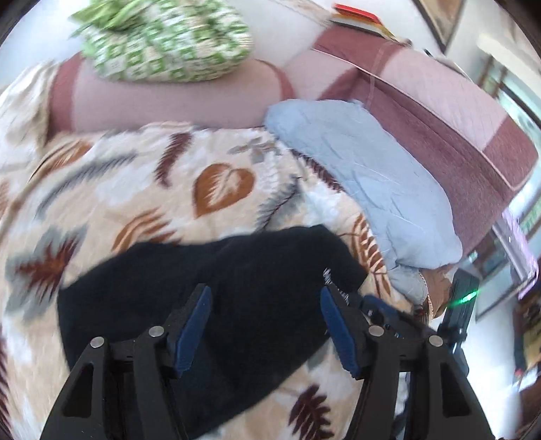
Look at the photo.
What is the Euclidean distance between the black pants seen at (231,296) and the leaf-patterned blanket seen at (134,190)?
23.2 cm.

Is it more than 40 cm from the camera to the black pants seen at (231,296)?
No.

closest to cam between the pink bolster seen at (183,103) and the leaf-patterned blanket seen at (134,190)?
The leaf-patterned blanket.

